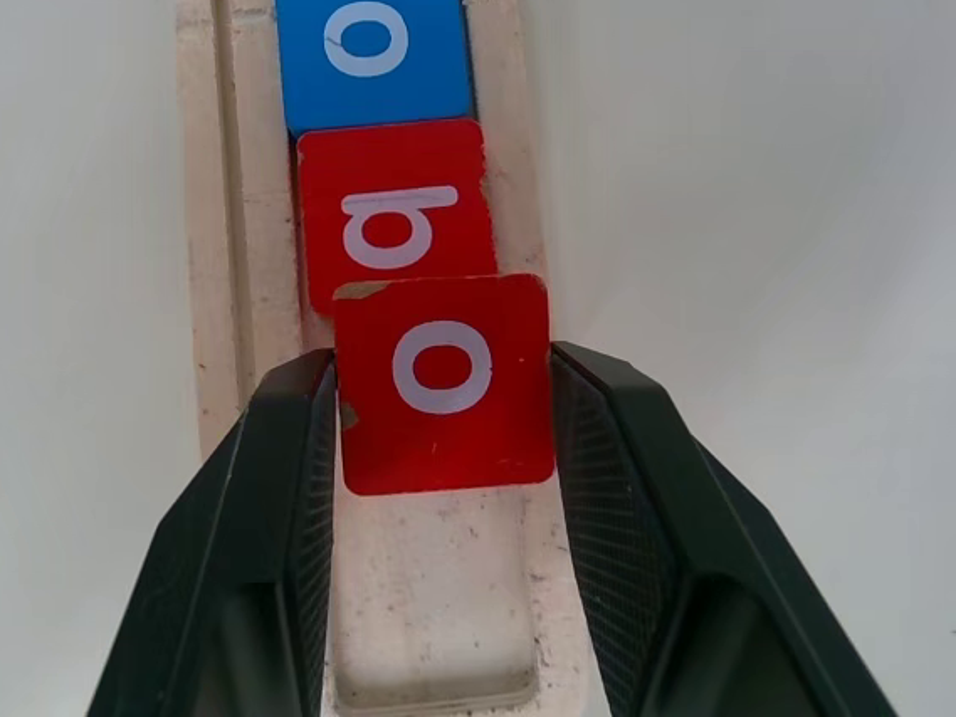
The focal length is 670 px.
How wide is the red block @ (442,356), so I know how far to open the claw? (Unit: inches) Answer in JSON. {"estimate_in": 1.2}
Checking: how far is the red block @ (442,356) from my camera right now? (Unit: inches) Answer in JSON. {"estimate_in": 3.7}
